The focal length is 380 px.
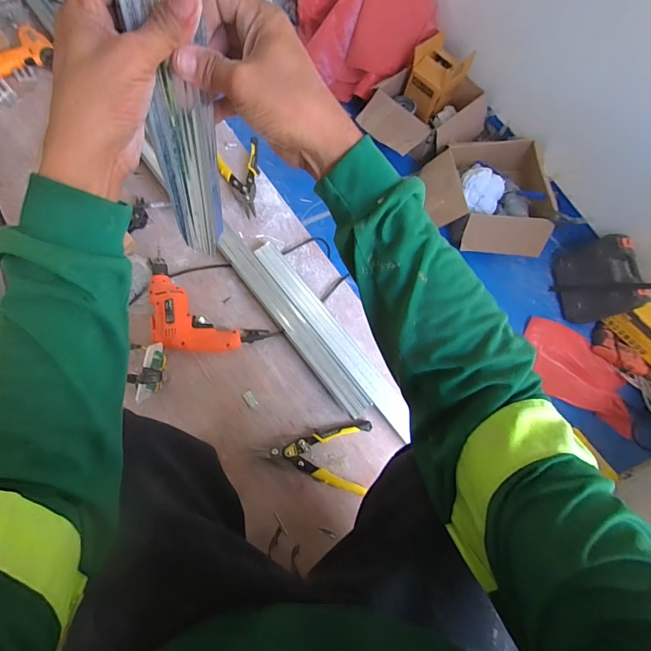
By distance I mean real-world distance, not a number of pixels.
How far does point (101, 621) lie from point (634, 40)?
6.757 feet

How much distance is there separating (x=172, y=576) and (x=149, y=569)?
0.023m

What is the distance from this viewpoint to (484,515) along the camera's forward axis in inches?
10.61

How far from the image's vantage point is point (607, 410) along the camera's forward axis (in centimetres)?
148.7

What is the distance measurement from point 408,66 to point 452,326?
183.9cm

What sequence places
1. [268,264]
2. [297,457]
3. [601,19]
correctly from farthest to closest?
[601,19] > [268,264] > [297,457]

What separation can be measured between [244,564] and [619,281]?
5.198 feet

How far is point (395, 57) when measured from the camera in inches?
66.60

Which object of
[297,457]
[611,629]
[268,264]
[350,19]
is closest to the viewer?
[611,629]

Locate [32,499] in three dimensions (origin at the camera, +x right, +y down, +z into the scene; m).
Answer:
(-0.202, 0.119, 0.243)

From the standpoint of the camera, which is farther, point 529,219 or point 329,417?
point 529,219

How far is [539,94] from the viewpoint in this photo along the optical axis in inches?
67.50

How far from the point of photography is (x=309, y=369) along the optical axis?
2.576ft

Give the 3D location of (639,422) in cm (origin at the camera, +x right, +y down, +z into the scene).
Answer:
(114.9, 35.5, 151.7)

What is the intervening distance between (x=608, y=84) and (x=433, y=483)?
5.976 feet

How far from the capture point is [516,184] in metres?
1.662

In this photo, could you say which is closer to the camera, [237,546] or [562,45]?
[237,546]

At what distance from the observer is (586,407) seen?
4.902 feet

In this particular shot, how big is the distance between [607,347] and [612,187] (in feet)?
2.063

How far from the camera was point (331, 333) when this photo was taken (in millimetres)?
804

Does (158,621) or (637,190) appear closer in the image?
(158,621)

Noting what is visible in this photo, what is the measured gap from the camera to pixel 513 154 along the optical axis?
1633 millimetres

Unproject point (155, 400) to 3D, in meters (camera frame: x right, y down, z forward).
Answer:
(-0.351, 0.152, 0.743)
